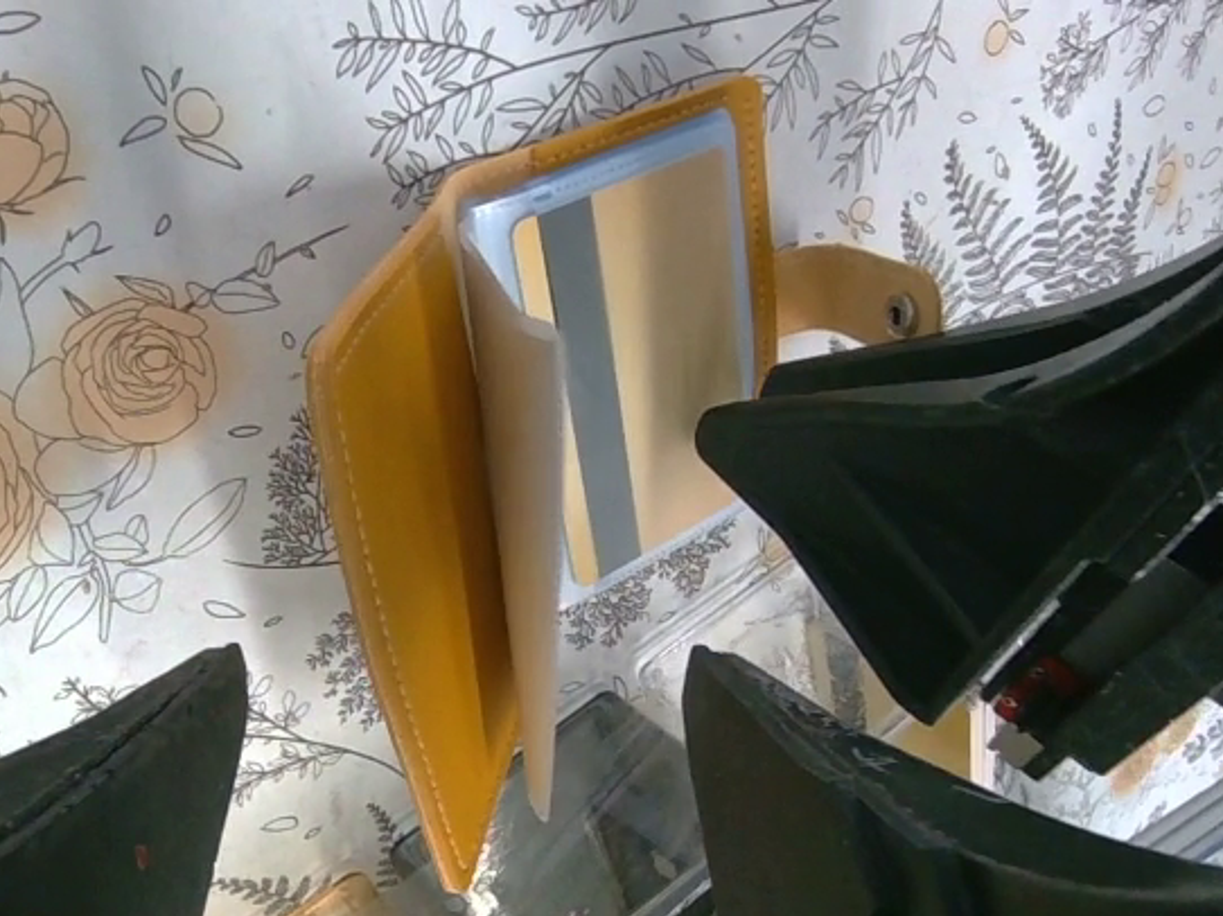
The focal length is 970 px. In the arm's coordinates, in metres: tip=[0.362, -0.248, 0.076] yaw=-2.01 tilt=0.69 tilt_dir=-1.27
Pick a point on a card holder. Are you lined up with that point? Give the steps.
Card holder: at (420, 495)
Going straight down, the gripper lands at: (445, 653)
Offset right in the picture ≈ -0.003 m
Offset up in the picture ≈ 0.027 m
Picture right, in the arm's axes = (cos(yaw), sin(yaw)) = (cos(-2.01), sin(-2.01)) = (-0.425, -0.905)
Picture up, in the arm's axes = (-sin(yaw), cos(yaw)) = (0.905, -0.425)
Move = offset right × picture right + offset up × picture up = -0.003 × (-0.425, -0.905) + 0.027 × (0.905, -0.425) = (0.026, -0.009) m
Target = tip + move = (0.362, -0.248) + (0.026, -0.009) = (0.388, -0.257) m
Length of the move = √(0.026² + (-0.009)²) = 0.028 m
Lined up (within 0.02 m)? 0.028 ≥ 0.02, so no
